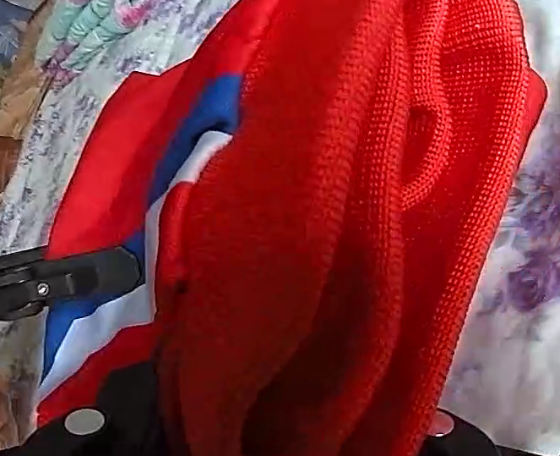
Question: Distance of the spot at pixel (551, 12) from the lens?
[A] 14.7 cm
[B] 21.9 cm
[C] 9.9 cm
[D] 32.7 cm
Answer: [A] 14.7 cm

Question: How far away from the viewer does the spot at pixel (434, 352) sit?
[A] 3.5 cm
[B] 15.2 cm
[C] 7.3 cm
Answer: [C] 7.3 cm

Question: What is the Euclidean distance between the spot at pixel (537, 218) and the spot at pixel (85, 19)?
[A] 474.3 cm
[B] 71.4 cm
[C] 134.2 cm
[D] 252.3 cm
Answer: [B] 71.4 cm

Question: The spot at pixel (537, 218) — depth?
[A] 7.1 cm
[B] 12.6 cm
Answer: [B] 12.6 cm

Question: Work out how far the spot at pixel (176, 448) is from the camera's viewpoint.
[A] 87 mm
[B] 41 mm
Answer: [A] 87 mm

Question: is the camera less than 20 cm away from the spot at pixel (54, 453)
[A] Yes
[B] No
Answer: [A] Yes

